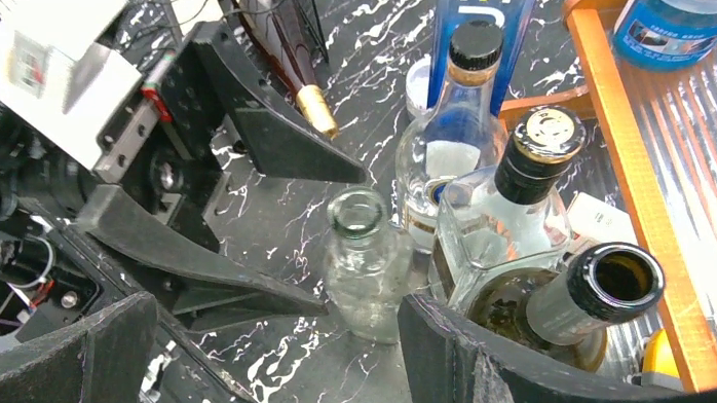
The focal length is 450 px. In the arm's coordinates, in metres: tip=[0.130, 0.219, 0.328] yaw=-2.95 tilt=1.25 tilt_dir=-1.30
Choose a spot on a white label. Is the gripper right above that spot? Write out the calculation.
White label: pixel (601, 225)
Where the gripper would land: (363, 381)
Error right in the image ~ 0.214 m
Error up in the image ~ 0.114 m
Image right, in the arm's axes = (cos(yaw), sin(yaw)) = (cos(-2.95), sin(-2.95)) = (-0.982, -0.190)
Image up, in the arm's axes = (-sin(yaw), cos(yaw)) = (0.190, -0.982)
Move = error right * image right + error up * image up = 0.214 * (-0.982, -0.190) + 0.114 * (0.190, -0.982) = (-0.188, -0.153) m
Target = tip + move = (0.130, 0.219) + (-0.188, -0.153) = (-0.058, 0.066) m
Distance to move = sqrt((-0.188)**2 + (-0.153)**2) = 0.242 m
Lined up (within 0.02 m)? 0.242 >= 0.02, so no
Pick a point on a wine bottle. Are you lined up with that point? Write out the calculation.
Wine bottle: pixel (293, 66)
Where the gripper would land: (363, 381)
Error right in the image ~ -0.053 m
Error up in the image ~ 0.345 m
Image right, in the arm's axes = (cos(yaw), sin(yaw)) = (cos(-2.95), sin(-2.95)) = (-0.982, -0.190)
Image up, in the arm's axes = (-sin(yaw), cos(yaw)) = (0.190, -0.982)
Move = error right * image right + error up * image up = -0.053 * (-0.982, -0.190) + 0.345 * (0.190, -0.982) = (0.118, -0.329) m
Target = tip + move = (0.130, 0.219) + (0.118, -0.329) = (0.248, -0.110) m
Distance to move = sqrt(0.118**2 + (-0.329)**2) = 0.350 m
Lined up (within 0.02 m)? 0.350 >= 0.02, so no
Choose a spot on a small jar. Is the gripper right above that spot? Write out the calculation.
Small jar: pixel (671, 30)
Where the gripper would land: (363, 381)
Error right in the image ~ 0.233 m
Error up in the image ~ 0.201 m
Image right, in the arm's axes = (cos(yaw), sin(yaw)) = (cos(-2.95), sin(-2.95)) = (-0.982, -0.190)
Image up, in the arm's axes = (-sin(yaw), cos(yaw)) = (0.190, -0.982)
Move = error right * image right + error up * image up = 0.233 * (-0.982, -0.190) + 0.201 * (0.190, -0.982) = (-0.191, -0.242) m
Target = tip + move = (0.130, 0.219) + (-0.191, -0.242) = (-0.061, -0.023) m
Distance to move = sqrt((-0.191)**2 + (-0.242)**2) = 0.308 m
Lined up (within 0.02 m)? 0.308 >= 0.02, so no
